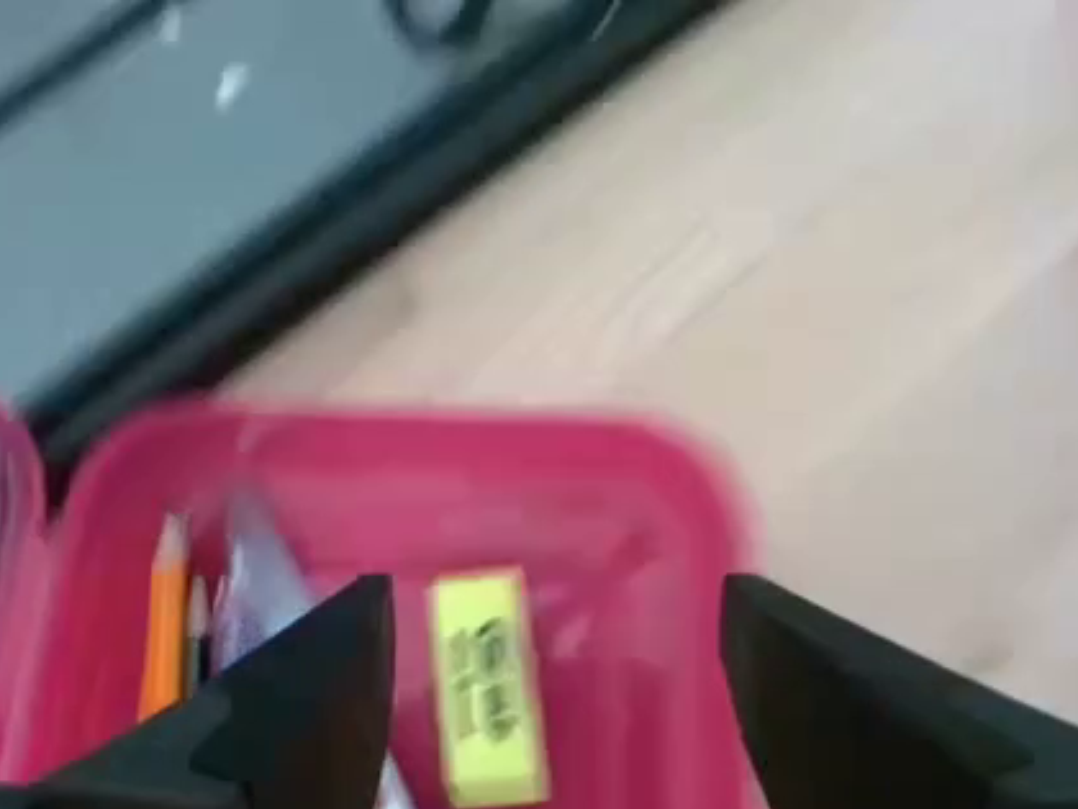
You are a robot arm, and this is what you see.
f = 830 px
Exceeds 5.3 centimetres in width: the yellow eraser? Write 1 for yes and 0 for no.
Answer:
0
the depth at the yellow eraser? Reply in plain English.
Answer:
Looks like 18.0 centimetres.
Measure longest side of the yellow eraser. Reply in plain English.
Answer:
5.1 centimetres, roughly.
